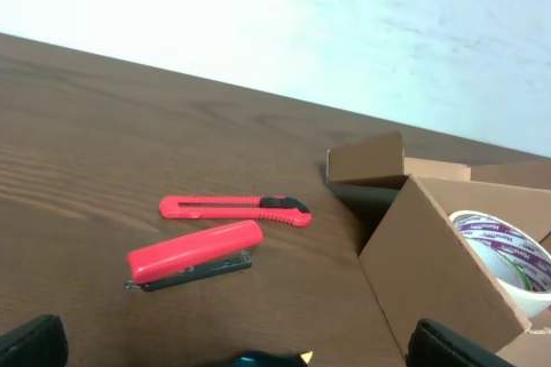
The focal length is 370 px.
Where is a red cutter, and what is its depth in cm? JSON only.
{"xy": [280, 209], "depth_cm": 36.1}
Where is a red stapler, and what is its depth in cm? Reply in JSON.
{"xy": [178, 262], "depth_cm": 26.4}
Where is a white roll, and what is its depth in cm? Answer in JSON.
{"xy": [526, 270], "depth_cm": 29.5}
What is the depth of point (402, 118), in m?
0.620
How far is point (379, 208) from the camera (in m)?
0.422
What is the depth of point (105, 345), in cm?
23.7
